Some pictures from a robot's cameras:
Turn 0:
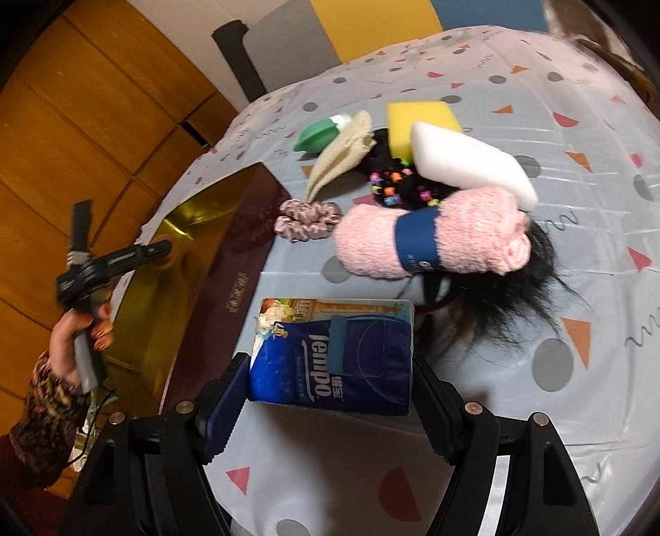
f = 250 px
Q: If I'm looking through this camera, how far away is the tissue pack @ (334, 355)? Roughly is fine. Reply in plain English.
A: Close to 0.10 metres.
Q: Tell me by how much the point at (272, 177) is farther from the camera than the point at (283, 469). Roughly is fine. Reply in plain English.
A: The point at (272, 177) sits 0.11 metres further back.
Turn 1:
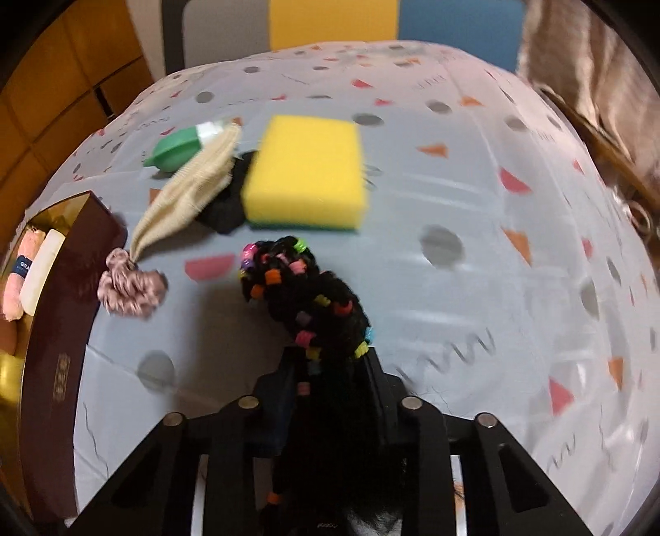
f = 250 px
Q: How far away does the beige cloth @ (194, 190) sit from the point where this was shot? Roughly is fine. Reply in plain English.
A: Around 0.11 metres.
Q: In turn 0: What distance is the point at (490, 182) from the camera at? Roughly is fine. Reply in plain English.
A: Estimated at 0.13 metres.
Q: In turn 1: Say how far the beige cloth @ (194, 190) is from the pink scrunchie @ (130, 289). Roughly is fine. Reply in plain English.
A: Roughly 0.08 metres in a straight line.
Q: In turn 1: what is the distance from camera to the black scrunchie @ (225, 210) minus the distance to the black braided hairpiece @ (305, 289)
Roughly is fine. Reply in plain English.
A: Roughly 0.05 metres farther from the camera.
